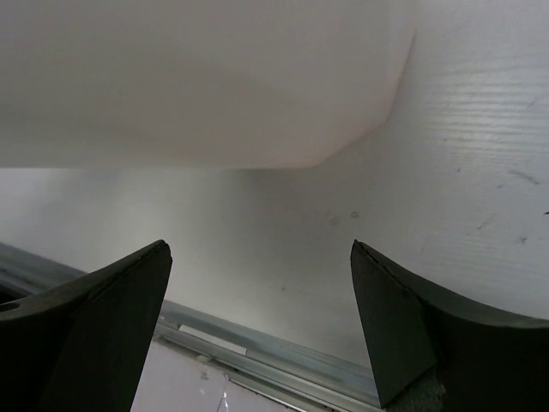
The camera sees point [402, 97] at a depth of 22.1 cm.
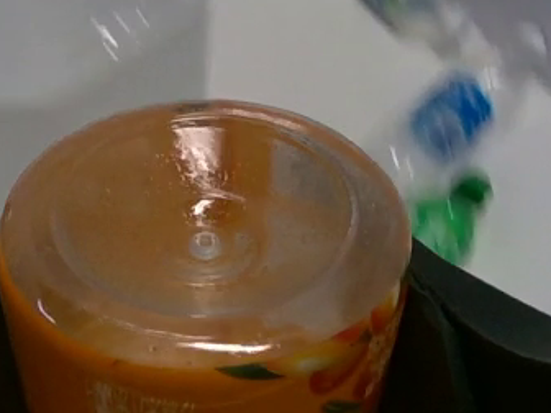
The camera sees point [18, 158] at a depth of 28.0 cm.
